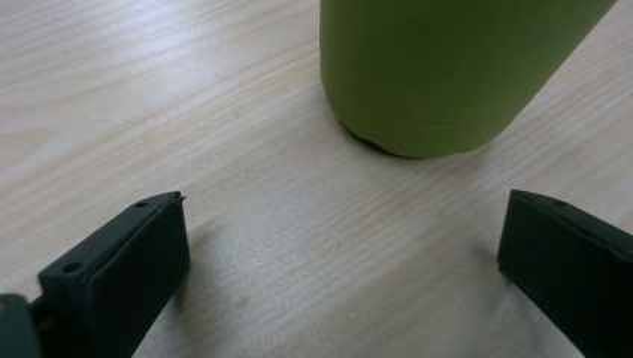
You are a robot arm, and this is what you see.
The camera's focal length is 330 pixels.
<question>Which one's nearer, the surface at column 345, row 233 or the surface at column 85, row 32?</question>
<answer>the surface at column 345, row 233</answer>
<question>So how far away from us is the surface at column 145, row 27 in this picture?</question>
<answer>14.5 cm</answer>
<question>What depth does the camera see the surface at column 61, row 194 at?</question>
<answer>10.7 cm</answer>
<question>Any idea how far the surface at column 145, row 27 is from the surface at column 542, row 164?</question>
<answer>17.2 cm</answer>
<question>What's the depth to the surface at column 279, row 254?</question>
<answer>9.8 cm</answer>
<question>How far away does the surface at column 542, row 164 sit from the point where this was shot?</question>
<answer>11.4 cm</answer>
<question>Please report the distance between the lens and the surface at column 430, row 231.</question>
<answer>10.2 cm</answer>
